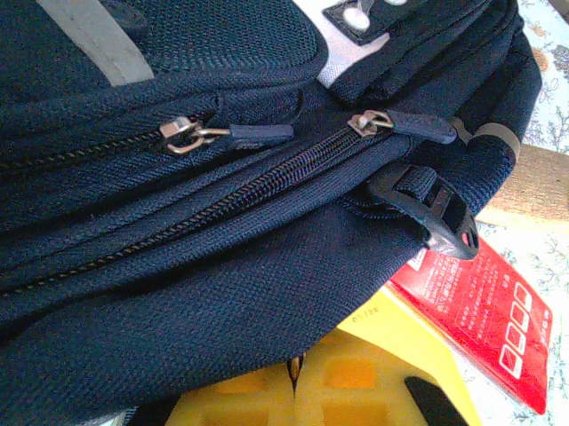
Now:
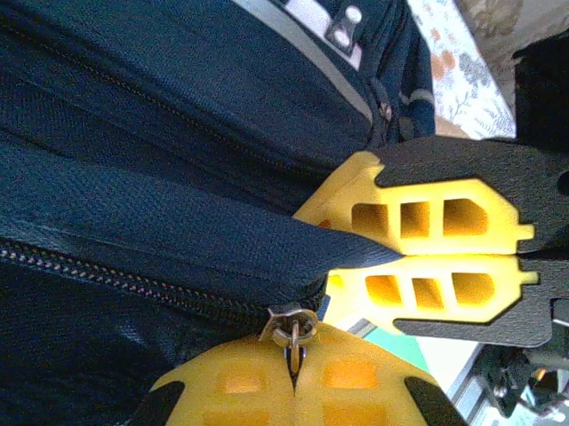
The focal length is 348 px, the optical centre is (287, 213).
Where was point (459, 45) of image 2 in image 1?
[551, 37]
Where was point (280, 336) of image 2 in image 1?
moved
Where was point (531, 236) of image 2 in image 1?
out of view
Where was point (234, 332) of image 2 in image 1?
moved
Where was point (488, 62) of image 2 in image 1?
out of view
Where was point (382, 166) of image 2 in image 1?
moved
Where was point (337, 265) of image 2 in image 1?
moved
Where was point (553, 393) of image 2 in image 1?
out of view
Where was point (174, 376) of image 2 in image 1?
on the gripper
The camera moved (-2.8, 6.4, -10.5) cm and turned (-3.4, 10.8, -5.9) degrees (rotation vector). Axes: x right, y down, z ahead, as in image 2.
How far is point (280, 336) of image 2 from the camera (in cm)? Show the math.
Same point in image 1: it moved, so can't triangulate
Depth ≈ 7.5 cm
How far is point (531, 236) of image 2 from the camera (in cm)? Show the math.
Same point in image 1: out of view, so can't triangulate
Depth ≈ 8.5 cm
